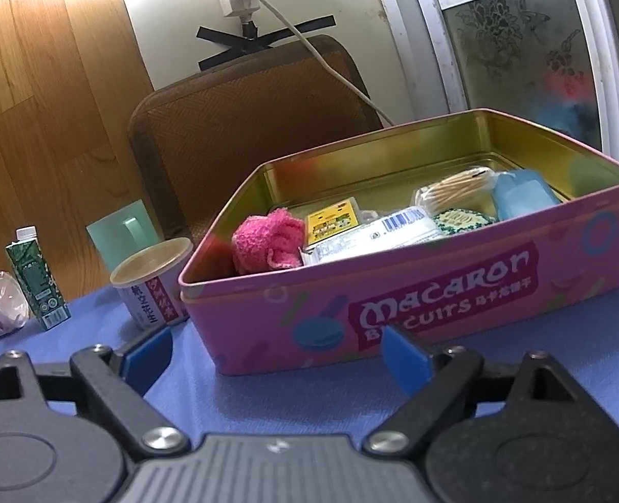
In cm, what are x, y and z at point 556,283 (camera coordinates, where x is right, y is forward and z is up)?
(14.1, 18.2, -1.9)

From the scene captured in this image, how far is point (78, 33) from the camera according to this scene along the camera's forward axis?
41.0 cm

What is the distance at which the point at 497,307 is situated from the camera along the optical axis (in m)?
0.19

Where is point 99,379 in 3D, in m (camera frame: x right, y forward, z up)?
(-0.047, 0.073, -0.030)

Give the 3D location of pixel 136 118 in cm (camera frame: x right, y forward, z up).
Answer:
(-24.2, 47.3, 18.8)

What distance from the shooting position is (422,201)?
30.5 centimetres

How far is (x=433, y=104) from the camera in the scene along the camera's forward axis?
1.989ft

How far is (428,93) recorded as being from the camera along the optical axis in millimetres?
598

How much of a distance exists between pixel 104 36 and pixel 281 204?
0.36 m

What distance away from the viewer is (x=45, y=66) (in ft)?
1.34

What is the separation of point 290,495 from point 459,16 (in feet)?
2.07

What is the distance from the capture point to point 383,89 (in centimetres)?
60.6

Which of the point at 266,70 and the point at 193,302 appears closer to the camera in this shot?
the point at 193,302

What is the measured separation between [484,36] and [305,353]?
1.689ft

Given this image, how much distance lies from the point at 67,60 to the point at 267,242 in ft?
1.43

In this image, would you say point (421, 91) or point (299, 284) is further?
point (421, 91)

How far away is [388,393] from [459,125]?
365 mm

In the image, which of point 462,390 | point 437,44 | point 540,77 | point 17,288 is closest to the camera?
point 462,390

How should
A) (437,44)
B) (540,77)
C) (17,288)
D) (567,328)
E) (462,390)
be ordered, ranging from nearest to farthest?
(462,390)
(567,328)
(540,77)
(17,288)
(437,44)

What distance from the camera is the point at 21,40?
0.38m

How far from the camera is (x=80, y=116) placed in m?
0.45

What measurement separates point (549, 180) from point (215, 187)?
42.1 cm

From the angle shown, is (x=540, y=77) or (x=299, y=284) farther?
(x=540, y=77)
